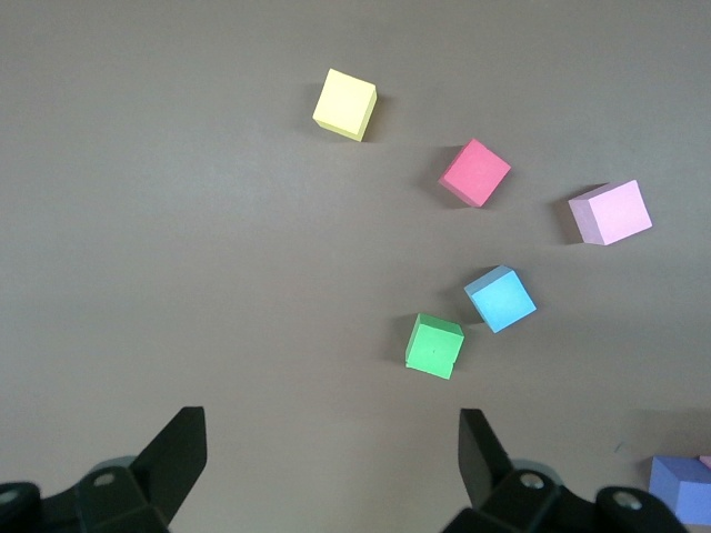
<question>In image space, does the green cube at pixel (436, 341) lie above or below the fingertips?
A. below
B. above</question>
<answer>B</answer>
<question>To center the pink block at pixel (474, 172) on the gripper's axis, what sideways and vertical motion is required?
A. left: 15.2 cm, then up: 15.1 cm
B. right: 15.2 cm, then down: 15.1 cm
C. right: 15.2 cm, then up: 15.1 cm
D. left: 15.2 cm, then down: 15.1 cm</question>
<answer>C</answer>
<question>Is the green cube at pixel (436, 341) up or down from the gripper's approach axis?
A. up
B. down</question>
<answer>B</answer>
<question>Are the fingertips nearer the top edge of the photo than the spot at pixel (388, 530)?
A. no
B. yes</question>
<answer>B</answer>
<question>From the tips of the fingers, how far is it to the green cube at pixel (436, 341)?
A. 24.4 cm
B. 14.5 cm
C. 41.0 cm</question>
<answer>C</answer>
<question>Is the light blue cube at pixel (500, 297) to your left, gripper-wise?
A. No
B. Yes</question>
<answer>A</answer>
